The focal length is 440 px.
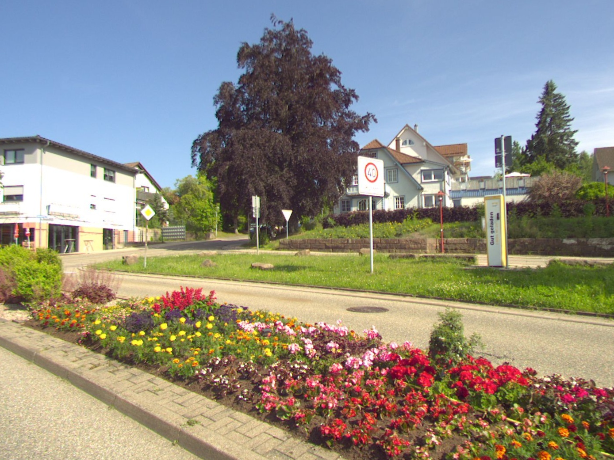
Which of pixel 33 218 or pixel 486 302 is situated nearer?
pixel 486 302

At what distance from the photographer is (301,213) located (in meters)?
33.2

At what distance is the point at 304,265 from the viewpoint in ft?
49.9

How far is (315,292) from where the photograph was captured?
11172 millimetres

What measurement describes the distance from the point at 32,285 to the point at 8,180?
33.8 metres

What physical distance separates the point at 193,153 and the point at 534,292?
29.9m

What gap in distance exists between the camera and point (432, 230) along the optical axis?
2916cm

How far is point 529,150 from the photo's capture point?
7623 cm

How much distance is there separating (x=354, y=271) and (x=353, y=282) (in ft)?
4.44

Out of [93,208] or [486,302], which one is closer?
[486,302]

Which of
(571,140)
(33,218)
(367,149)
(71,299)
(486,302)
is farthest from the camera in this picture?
(571,140)

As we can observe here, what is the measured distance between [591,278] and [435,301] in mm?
3256

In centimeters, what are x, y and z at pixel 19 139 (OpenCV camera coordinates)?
(-2215, -681, 3456)

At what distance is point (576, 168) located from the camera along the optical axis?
62.7 m

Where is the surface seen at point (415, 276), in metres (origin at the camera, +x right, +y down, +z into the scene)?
(2.81, 1.18, 11.35)

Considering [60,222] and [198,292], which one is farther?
[60,222]

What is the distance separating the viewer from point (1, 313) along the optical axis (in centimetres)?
784

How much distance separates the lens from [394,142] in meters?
62.2

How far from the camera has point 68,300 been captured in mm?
9207

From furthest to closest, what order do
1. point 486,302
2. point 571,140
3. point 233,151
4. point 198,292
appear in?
point 571,140
point 233,151
point 198,292
point 486,302

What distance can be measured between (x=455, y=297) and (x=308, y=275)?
5095 mm

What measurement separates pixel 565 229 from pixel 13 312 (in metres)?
26.9

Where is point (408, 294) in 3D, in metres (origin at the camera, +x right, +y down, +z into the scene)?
(2.28, 1.42, 9.88)
